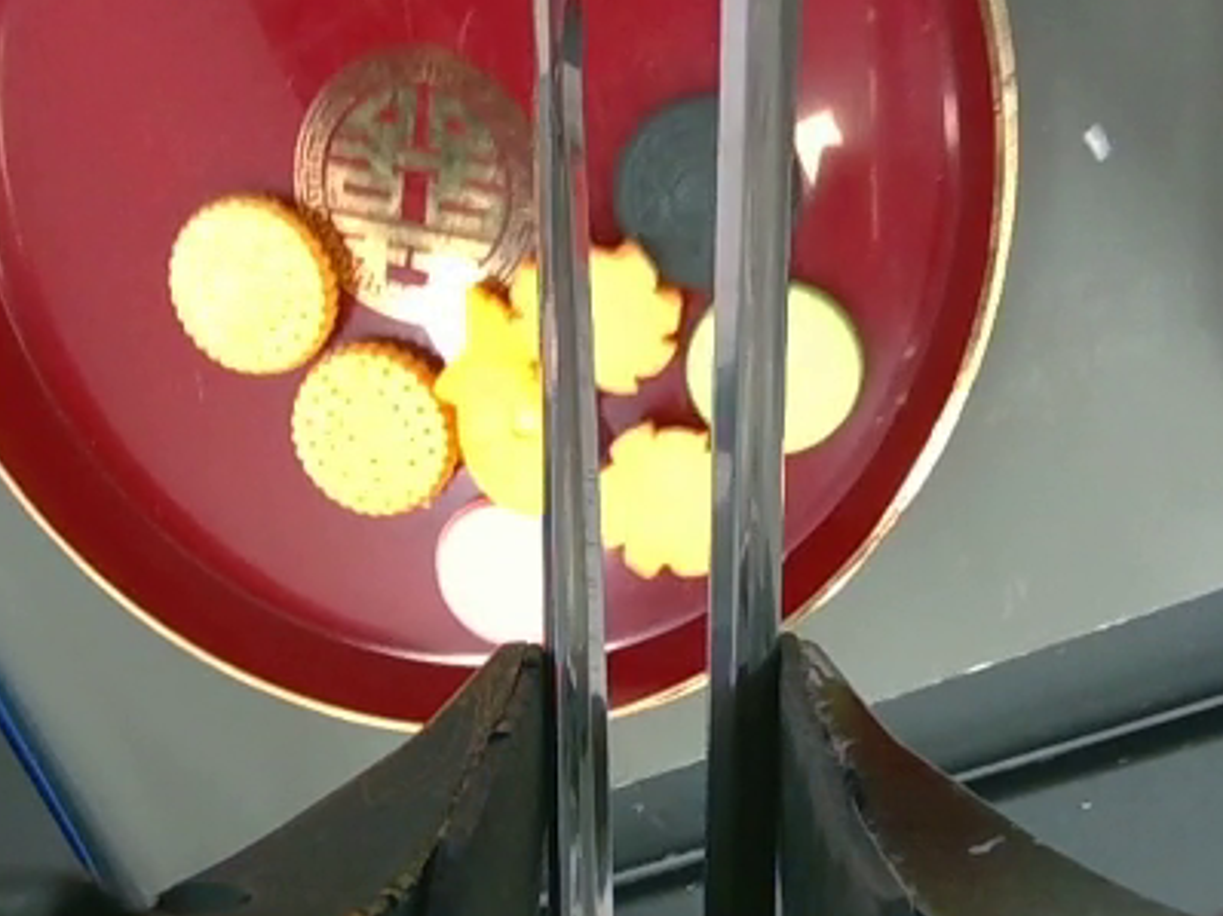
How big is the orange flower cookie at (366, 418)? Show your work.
Physical size ≈ 4.9 cm
Opposite edges: (340, 348), (403, 514)
Size in pixels = √((403 − 340)² + (514 − 348)²) = 178 px
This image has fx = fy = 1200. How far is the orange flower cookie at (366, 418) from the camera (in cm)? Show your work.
Distance from the camera = focal length × physical size ÷ size in pixels = 1200 × 4.9 ÷ 178 = 33.0 cm
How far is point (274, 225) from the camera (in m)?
0.32
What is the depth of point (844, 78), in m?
0.28
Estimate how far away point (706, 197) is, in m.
0.29
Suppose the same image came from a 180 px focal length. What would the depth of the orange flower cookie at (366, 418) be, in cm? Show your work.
Distance from the camera = focal length × physical size ÷ size in pixels = 180 × 4.9 ÷ 178 = 5.0 cm
